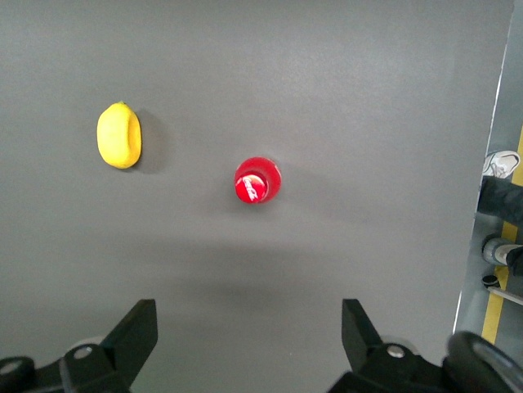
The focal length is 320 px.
Let me know the length of the lemon. [cm] Answer in JSON.
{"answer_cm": 8.5}
What's the distance to the lemon from the camera position? [cm] Answer in JSON.
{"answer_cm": 40.0}
